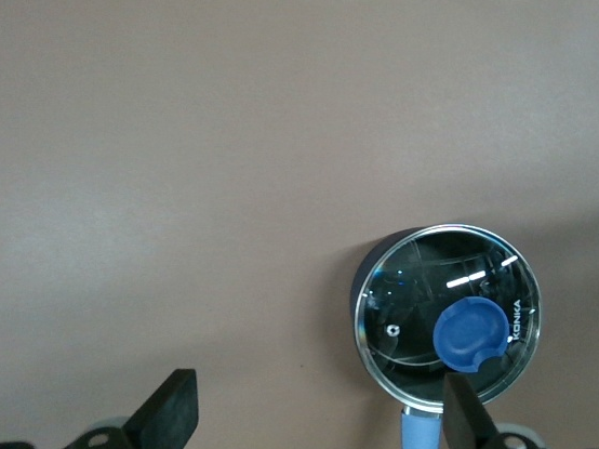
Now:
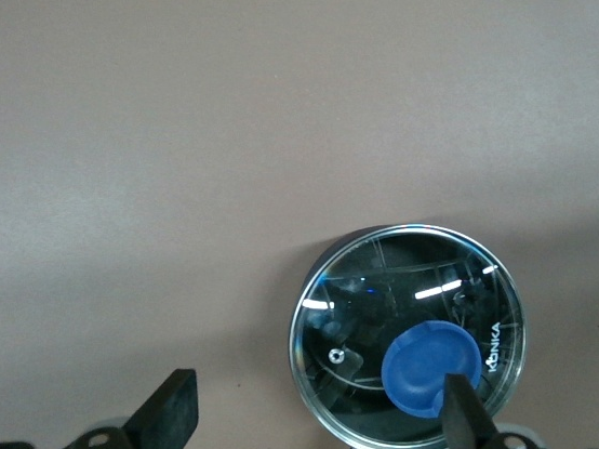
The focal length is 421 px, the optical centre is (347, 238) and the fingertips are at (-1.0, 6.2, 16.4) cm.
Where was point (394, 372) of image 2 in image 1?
[442, 338]
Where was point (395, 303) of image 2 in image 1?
[430, 291]
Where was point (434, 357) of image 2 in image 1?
[472, 326]
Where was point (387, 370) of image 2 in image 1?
[437, 336]
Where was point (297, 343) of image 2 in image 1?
[360, 322]
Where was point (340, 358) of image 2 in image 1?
[396, 332]
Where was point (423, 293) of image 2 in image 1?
[453, 283]
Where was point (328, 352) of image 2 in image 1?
[386, 328]
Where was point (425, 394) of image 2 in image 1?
[466, 354]
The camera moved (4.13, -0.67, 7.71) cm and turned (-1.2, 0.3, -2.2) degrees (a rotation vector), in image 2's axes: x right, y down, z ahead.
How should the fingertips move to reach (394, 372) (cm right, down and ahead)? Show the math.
Match in image 1: (442, 338)
Lens distortion: small
Without the rotation = (442, 338) rotated by (1.2, -0.3, 2.2) degrees = (436, 332)
Parallax in x = 436 - 394 = 42 px
Pixels from centre = 436 - 347 = 89 px
Depth = (focal length * move right - pixels from centre * move ahead) / parallax = (421 * 4.13 - 89 * 7.71) / 42 = (1738.73 - 686.19) / 42 = 1052.54 / 42 = 25.1 cm
Right of the camera = (x - centre x) * depth / focal length = (394 - 347) * 25.1 / 421 = 2.8 cm
Down from the camera = (y - centre y) * depth / focal length = (372 - 238) * 25.1 / 421 = 8.0 cm
From the fingertips = (right, down, depth) - fingertips = (2.8, 8.0, 25.1) - (-1.0, 6.2, 16.4) = (3.8, 1.8, 8.7) cm
Between the fingers? no
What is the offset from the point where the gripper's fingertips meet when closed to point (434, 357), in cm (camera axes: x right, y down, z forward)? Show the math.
Match in image 1: (472, 326)
Lens distortion: small
Without the rotation = (472, 326) rotated by (1.2, -0.3, 2.2) degrees = (466, 321)
Parallax in y = 321 - 357 = -36 px
Pixels from centre = 321 - 238 = 83 px
Depth = (focal length * move down - pixels from centre * move ahead) / parallax = (421 * (-0.67) - 83 * 7.71) / (-36) = (-282.07 - 639.93) / (-36) = -922 / (-36) = 25.6 cm
Right of the camera = (x - centre x) * depth / focal length = (434 - 347) * 25.6 / 421 = 5.3 cm
Down from the camera = (y - centre y) * depth / focal length = (357 - 238) * 25.6 / 421 = 7.2 cm
From the fingertips = (right, down, depth) - fingertips = (5.3, 7.2, 25.6) - (-1.0, 6.2, 16.4) = (6.3, 1.0, 9.2) cm
Between the fingers? no
